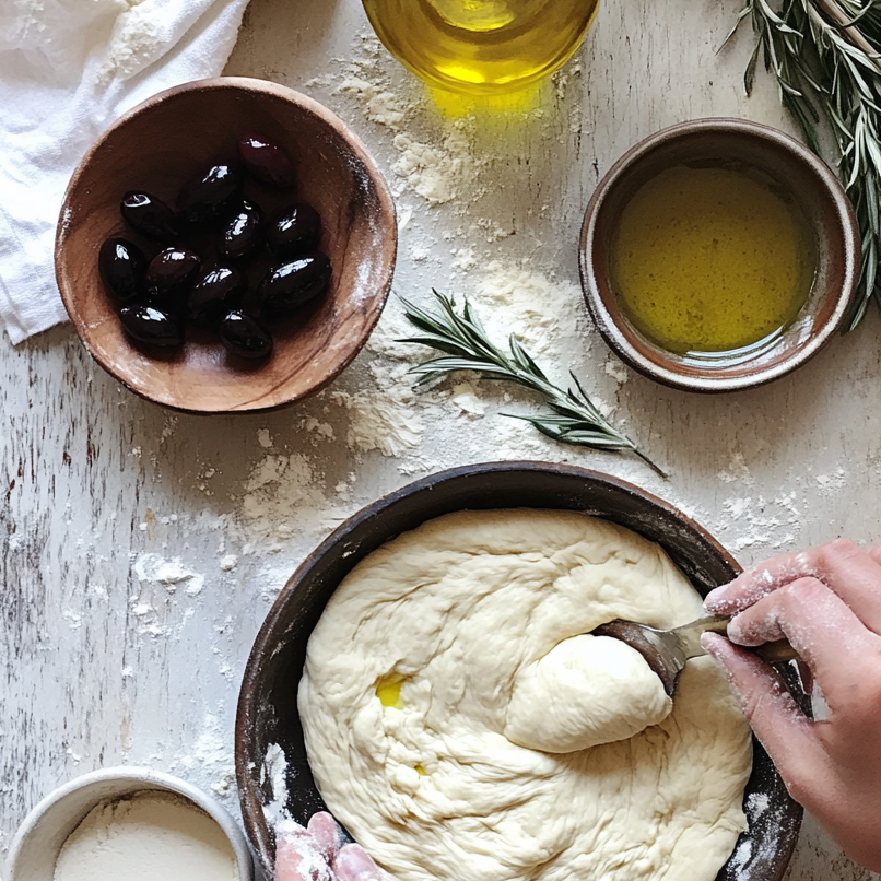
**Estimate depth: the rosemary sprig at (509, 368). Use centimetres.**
~66.9 centimetres

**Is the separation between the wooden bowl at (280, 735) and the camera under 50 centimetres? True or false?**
false

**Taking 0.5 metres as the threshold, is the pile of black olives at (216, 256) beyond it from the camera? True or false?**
true

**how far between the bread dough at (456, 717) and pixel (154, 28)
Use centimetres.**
~29.9 centimetres

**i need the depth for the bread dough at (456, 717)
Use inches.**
~25.6 inches

